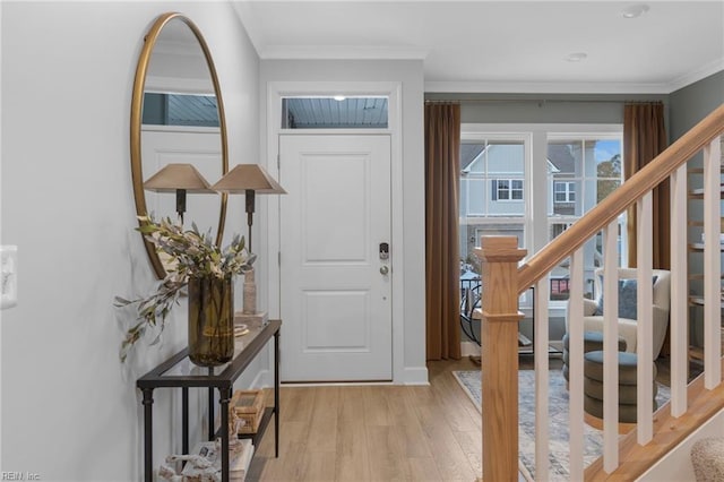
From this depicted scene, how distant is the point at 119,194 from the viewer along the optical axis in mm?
1396

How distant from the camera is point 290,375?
12.2 feet

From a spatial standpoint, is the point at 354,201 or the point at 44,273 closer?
the point at 44,273

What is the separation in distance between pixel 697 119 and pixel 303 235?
152 inches

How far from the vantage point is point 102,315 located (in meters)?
1.28

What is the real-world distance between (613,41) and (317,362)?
350 cm

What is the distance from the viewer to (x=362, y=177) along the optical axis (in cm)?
372

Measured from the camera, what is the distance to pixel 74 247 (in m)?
1.16

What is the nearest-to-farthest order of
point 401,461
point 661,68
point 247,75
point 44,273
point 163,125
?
1. point 44,273
2. point 163,125
3. point 401,461
4. point 247,75
5. point 661,68

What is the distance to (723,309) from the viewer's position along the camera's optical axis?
3621 mm

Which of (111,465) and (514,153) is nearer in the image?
(111,465)

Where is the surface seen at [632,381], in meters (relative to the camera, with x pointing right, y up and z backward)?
(1.57, -0.82, -2.63)

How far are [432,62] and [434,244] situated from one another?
1.66 metres

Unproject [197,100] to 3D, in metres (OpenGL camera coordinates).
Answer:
(-0.75, 0.64, -2.07)

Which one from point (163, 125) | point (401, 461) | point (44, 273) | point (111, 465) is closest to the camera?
point (44, 273)

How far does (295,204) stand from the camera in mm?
3723

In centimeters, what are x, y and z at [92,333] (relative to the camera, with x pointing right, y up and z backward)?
(-73, -25, -123)

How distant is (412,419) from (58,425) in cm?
229

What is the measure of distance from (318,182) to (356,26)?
3.94 feet

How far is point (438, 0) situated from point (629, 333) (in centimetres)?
291

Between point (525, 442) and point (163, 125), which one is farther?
point (525, 442)

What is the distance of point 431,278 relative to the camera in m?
4.40

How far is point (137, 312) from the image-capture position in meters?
1.50
